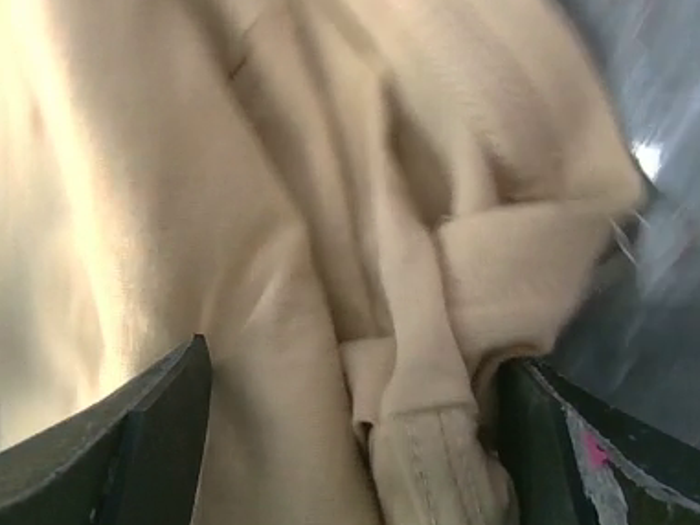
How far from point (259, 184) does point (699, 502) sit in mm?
109

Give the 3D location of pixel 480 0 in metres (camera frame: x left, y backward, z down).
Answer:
(-0.025, -0.135, -0.049)

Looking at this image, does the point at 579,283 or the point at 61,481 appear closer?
the point at 61,481

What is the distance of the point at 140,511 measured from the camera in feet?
0.334

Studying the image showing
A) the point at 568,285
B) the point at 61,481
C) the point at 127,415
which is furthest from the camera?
the point at 568,285

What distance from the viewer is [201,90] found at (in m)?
0.160

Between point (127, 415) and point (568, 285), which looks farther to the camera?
point (568, 285)

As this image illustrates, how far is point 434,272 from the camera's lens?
0.134m

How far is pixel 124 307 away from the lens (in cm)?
15.0

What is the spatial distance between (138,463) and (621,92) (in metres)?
0.102

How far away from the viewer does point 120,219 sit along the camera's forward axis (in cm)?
15.1

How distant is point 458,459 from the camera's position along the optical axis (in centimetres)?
12.4

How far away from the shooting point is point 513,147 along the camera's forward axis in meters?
0.131

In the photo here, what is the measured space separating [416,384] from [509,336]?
1.9 cm

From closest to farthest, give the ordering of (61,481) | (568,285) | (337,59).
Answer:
(61,481) < (568,285) < (337,59)

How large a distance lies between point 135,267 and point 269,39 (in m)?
0.058

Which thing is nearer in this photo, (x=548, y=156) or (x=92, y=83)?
(x=548, y=156)

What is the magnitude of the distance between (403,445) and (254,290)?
4.6 cm

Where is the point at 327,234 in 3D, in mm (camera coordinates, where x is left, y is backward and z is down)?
(5, -154, -6)

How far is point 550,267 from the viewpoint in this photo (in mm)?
129

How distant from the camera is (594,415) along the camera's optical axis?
101mm

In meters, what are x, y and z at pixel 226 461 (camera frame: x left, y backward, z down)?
(0.025, -0.144, 0.040)

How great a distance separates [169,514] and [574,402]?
2.64 inches
